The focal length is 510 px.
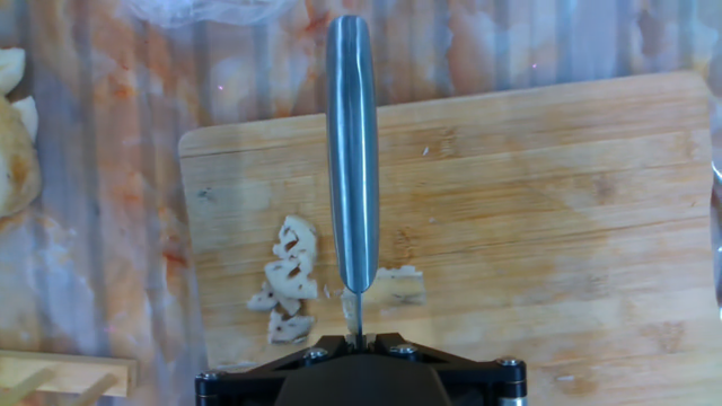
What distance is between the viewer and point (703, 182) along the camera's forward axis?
32.5 centimetres

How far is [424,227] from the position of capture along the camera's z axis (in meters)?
0.33

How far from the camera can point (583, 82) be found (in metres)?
0.32

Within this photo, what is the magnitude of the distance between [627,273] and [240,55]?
0.29 metres

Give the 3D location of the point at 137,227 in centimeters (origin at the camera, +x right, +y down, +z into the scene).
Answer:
(-15.8, 1.2, 35.3)

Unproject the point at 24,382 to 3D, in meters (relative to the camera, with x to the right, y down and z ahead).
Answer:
(-0.223, 0.113, 0.333)

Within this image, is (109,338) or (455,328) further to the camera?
(109,338)

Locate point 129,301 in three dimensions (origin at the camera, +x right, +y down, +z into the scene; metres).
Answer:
(-0.165, 0.064, 0.357)

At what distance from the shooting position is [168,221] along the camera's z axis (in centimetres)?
35.2

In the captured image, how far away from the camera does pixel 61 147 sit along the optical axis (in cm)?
35.1

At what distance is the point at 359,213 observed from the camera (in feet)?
0.52

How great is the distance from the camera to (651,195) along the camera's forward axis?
1.070ft

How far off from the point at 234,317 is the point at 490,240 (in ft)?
0.58

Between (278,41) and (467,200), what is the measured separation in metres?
0.17

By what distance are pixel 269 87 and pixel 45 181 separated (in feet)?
0.55

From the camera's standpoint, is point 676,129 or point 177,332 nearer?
point 676,129

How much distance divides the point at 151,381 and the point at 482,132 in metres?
0.28

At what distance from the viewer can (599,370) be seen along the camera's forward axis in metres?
0.34

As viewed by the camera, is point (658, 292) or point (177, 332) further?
point (177, 332)

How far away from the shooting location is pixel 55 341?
35.9cm

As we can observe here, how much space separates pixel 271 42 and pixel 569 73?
19.9 centimetres
